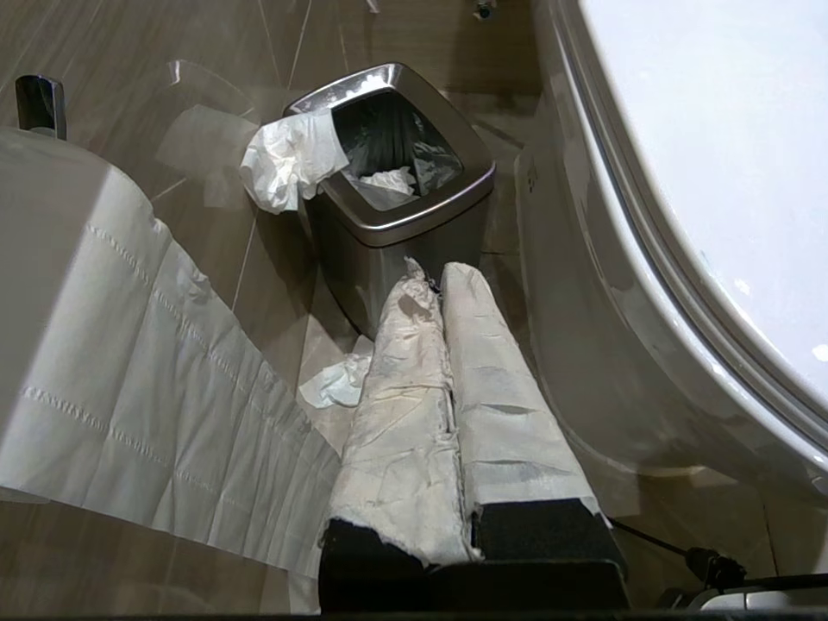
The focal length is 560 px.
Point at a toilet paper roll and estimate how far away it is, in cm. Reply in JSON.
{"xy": [51, 373], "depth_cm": 15.0}
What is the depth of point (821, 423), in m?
0.301
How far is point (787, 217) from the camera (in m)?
0.342
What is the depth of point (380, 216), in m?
0.550
